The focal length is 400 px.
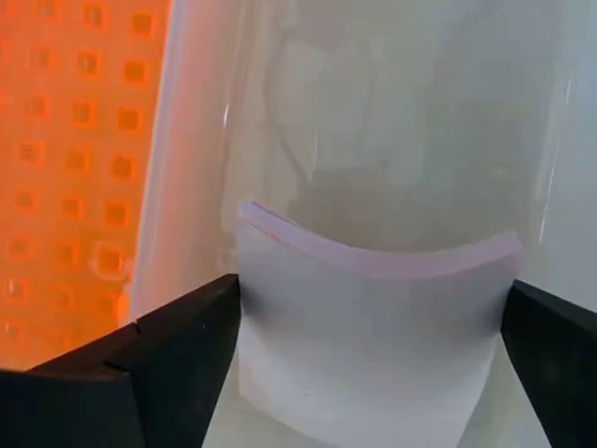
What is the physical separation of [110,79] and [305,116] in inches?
2.81

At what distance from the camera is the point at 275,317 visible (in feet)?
0.343

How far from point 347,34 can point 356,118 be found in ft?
0.097

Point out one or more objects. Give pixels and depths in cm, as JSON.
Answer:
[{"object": "pale pink square block", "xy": [368, 325], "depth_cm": 9.6}]

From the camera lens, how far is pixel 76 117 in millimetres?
152

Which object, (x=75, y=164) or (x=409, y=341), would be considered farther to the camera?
(x=75, y=164)

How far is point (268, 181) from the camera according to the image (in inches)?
5.71

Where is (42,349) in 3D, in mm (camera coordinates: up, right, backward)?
(-47, -95, -158)

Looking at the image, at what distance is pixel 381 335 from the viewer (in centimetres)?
9.7

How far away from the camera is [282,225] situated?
94 millimetres

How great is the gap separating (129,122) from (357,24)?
0.088 m

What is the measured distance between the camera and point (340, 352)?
103 millimetres

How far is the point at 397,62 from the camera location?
0.453 ft

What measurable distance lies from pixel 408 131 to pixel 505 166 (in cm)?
3.6

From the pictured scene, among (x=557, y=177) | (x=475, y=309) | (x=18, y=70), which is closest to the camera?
(x=475, y=309)

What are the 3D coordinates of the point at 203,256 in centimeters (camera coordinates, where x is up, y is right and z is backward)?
(-1.2, -3.4, -14.9)

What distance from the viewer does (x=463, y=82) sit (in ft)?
0.446
